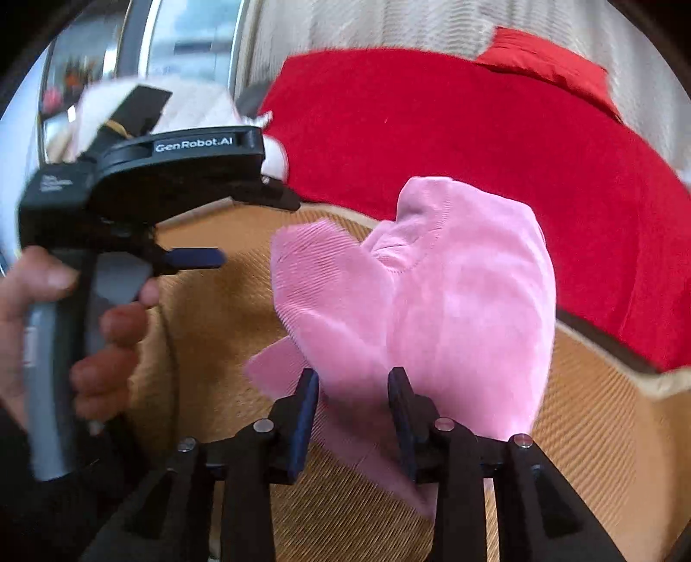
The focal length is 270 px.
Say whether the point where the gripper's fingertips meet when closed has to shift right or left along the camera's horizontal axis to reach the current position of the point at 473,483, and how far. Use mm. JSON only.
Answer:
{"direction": "right", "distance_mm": 32}

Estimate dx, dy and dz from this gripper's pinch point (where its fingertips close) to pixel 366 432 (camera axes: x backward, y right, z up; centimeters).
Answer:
(0.0, 1.0, -3.5)

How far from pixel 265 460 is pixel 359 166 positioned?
0.542 meters

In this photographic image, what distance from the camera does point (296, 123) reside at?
0.554 m

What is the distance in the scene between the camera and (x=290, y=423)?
83 mm

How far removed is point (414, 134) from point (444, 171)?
4.19 inches

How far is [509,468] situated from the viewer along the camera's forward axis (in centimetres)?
5.7

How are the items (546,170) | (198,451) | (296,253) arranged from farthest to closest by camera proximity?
1. (546,170)
2. (296,253)
3. (198,451)

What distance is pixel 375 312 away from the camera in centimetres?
14.8

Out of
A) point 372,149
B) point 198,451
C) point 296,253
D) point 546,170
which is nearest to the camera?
point 198,451

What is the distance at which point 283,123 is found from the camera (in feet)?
1.866

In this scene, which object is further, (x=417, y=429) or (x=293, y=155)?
(x=293, y=155)

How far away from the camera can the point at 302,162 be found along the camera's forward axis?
0.549 metres

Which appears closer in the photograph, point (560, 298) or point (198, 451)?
point (198, 451)

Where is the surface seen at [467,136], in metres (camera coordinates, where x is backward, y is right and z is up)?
(-0.407, 0.235, 0.319)

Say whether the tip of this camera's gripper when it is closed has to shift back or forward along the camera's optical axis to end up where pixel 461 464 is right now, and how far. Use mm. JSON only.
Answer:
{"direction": "back", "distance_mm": 71}

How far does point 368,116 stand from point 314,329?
1.791ft

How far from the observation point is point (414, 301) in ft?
0.504

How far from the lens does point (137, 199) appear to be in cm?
9.2

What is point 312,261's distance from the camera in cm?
13.8

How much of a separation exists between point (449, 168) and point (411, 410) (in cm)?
47.6

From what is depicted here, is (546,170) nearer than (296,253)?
No

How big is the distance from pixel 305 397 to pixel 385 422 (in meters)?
0.052

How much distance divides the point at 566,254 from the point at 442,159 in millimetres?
292

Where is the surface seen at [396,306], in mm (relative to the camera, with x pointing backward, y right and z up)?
(-153, 29, -4)

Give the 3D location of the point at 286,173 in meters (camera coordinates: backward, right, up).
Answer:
(-0.553, -0.139, 0.293)

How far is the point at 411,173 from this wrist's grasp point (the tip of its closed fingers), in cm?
44.9
